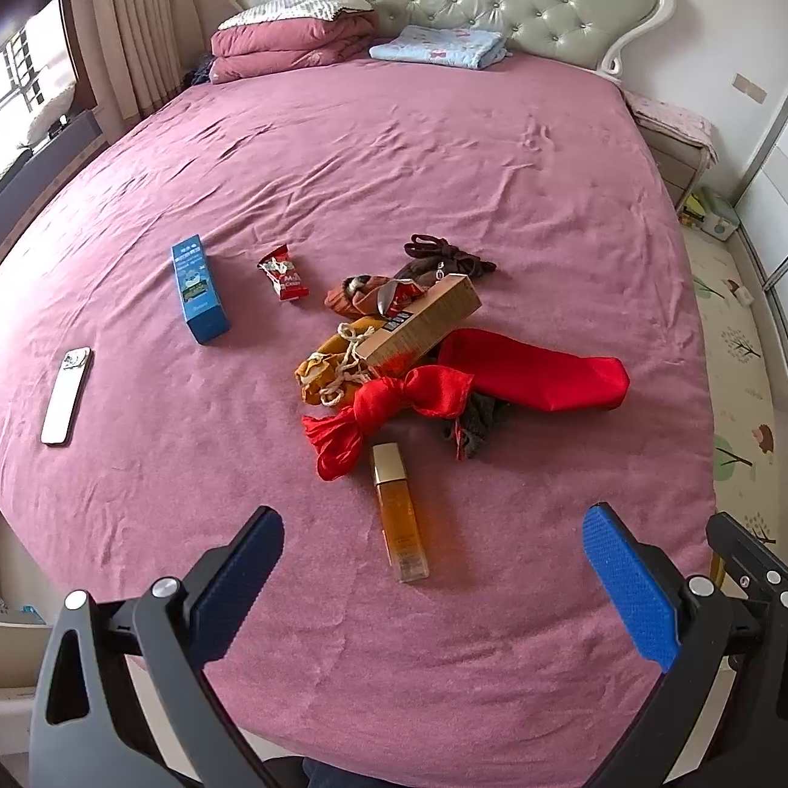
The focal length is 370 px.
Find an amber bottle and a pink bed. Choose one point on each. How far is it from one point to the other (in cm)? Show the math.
Amber bottle: pixel (400, 520), depth ≈ 29.6 cm
Pink bed: pixel (492, 181), depth ≈ 53.8 cm
Gap across the image ≈ 48.5 cm
Depth gap = 53.8 − 29.6 = 24.2 cm
Total distance = √(gap across the image² + depth gap²) = √(48.5² + 24.2²) = 54.2 cm
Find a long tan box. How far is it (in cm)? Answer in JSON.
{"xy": [420, 330], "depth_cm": 32.9}
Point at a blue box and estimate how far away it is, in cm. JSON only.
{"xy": [198, 288], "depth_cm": 36.9}
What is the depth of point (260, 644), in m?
0.258
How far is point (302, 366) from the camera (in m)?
0.335
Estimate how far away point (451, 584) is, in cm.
29.4
